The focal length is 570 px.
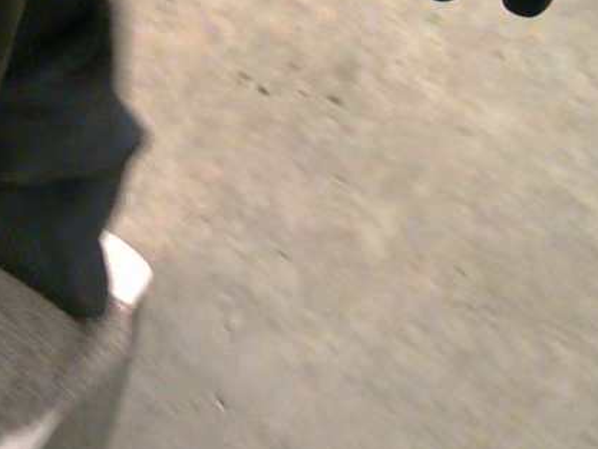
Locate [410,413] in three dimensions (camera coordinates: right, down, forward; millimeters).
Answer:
(121, 205, 635)

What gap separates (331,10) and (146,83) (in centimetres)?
20.2

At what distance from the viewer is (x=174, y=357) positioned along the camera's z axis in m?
0.60

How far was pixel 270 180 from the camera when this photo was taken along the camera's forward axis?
58.3 cm

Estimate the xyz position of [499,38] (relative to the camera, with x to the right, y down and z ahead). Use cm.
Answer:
(20.7, -19.3, 58.5)

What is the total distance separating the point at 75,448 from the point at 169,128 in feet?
1.17

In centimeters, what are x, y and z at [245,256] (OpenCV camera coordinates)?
(-5.6, 3.2, 59.2)

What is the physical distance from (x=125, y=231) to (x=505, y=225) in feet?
1.31

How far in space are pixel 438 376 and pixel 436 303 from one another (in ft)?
0.27

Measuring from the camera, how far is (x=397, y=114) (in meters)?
0.59

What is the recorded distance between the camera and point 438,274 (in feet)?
2.02

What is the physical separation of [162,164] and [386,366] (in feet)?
1.05

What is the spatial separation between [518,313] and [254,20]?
41.7 centimetres

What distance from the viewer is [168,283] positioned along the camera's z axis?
1.931 ft

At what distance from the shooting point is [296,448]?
0.63 m

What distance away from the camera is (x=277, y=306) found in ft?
1.98

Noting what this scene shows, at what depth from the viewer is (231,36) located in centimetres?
55.8

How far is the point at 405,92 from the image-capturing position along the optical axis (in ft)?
1.91
